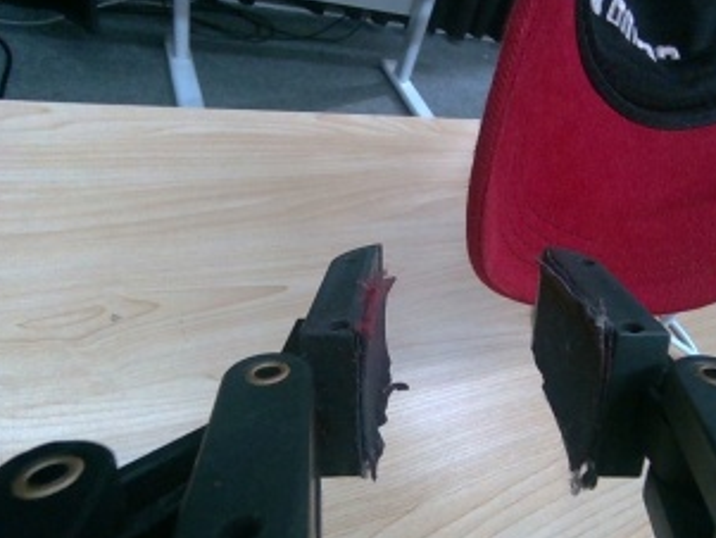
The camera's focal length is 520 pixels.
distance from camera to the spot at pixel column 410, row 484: 25.2 centimeters.
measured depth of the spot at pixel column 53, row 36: 156.6 centimeters.
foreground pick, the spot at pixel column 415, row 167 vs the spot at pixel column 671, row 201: The spot at pixel column 671, row 201.
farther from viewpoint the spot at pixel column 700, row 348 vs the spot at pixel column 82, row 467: The spot at pixel column 700, row 348.
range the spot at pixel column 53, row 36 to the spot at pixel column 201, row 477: 185.8 centimeters.
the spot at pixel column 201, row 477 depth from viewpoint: 5.6 centimeters.
